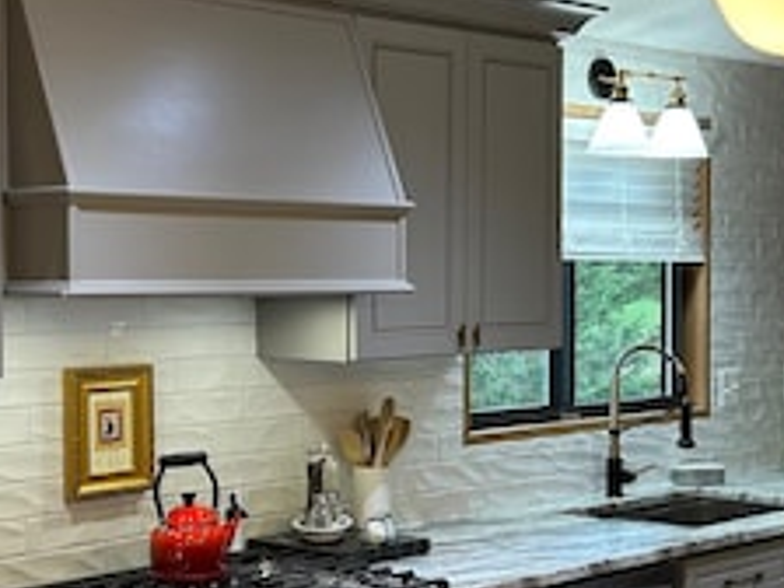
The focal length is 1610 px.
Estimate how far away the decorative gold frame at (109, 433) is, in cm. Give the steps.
Endpoints: (108, 365), (108, 497)
Real size ≈ 29.5 cm
Size in pixels = 497 − 365 = 132 px
Distance = focal length × real size / size in pixels = 1610 × 29.5 / 132 = 359.8 cm
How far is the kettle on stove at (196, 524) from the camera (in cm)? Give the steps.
Endpoints: (196, 450), (196, 582)
Real size ≈ 28.4 cm
Size in pixels = 582 − 450 = 132 px
Distance = focal length × real size / size in pixels = 1610 × 28.4 / 132 = 346.4 cm
